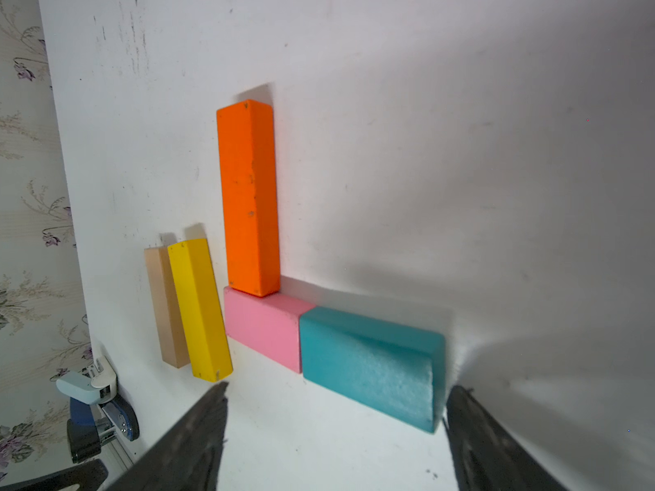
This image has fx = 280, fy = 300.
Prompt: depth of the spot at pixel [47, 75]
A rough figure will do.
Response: About 42 centimetres

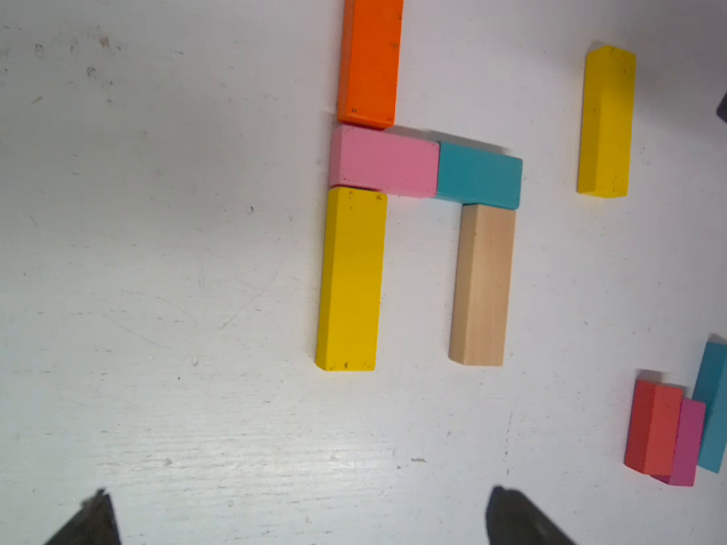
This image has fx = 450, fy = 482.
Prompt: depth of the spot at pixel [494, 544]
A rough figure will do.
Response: About 10 centimetres

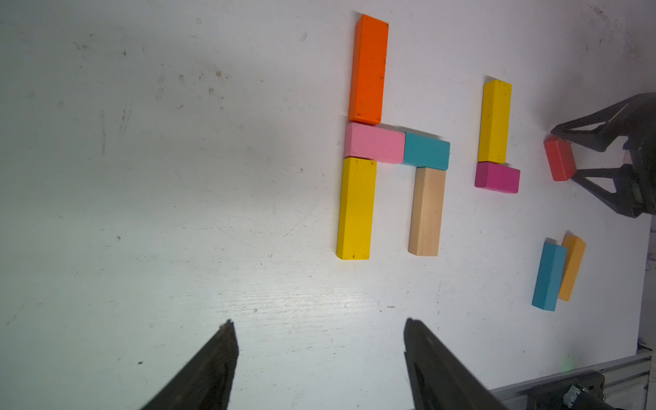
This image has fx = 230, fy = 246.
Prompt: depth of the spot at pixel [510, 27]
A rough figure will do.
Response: About 29 centimetres

